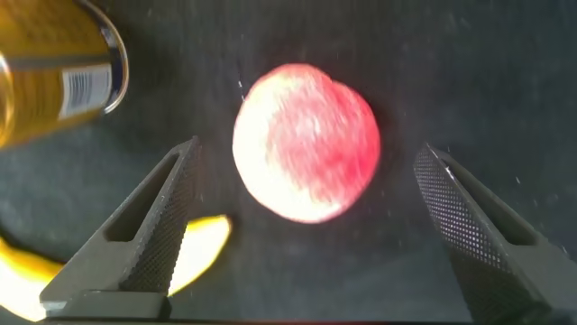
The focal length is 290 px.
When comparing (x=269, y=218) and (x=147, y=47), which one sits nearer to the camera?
(x=147, y=47)

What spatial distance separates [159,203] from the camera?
9.0 cm

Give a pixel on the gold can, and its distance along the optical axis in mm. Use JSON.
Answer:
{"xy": [54, 72], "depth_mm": 115}

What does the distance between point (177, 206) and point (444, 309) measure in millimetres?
212

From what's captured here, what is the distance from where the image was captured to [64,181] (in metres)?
0.192

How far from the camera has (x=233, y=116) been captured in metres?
0.168

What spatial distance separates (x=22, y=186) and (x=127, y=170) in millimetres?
79

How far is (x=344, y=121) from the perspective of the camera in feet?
0.347

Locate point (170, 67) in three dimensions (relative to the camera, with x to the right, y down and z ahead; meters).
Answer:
(-0.063, -0.054, 0.159)

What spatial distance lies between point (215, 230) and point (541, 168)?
0.639 feet

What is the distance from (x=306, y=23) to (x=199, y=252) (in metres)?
0.143

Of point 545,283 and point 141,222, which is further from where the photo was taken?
point 141,222

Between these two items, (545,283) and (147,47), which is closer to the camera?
(545,283)

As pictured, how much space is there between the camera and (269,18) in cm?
14.7

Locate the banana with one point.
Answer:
(184, 257)

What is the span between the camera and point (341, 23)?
146 millimetres

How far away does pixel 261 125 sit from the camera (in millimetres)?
108

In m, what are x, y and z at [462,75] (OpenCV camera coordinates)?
(0.091, -0.047, 0.150)

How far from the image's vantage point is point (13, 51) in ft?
0.333
